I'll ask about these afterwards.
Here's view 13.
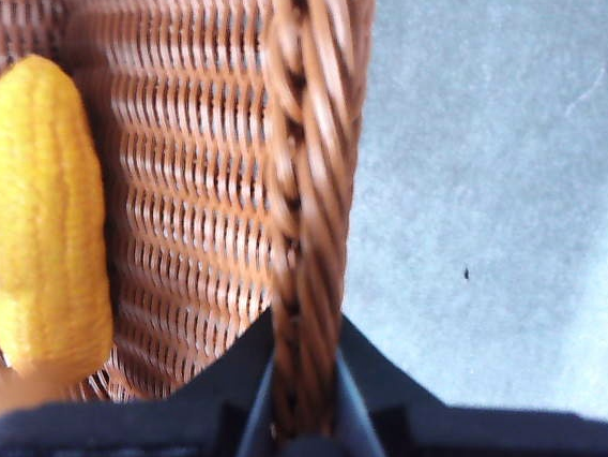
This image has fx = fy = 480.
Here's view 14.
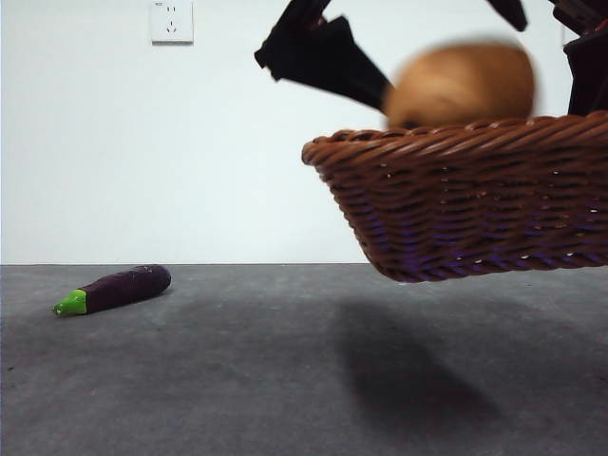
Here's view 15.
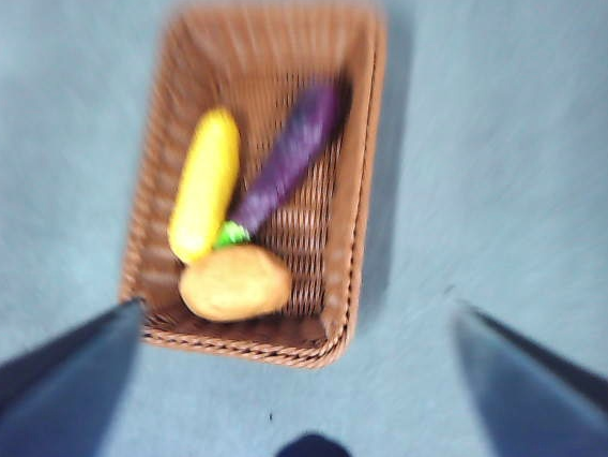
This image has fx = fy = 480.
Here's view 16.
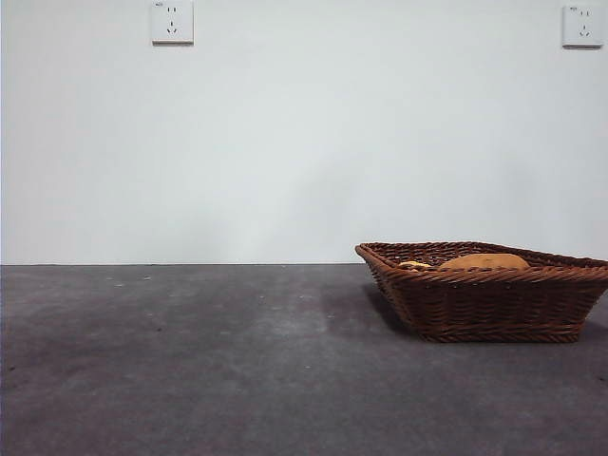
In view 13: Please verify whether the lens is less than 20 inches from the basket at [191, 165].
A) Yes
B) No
A)
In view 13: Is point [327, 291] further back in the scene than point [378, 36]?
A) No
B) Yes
A)
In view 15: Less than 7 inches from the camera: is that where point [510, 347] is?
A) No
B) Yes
B)
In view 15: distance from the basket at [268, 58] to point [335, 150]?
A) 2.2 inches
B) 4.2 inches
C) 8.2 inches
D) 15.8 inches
B)
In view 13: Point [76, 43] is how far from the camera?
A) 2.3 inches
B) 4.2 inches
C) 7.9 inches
C)
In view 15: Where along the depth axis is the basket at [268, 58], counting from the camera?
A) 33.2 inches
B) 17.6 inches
B)
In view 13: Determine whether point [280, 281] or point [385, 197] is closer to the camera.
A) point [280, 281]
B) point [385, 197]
A)
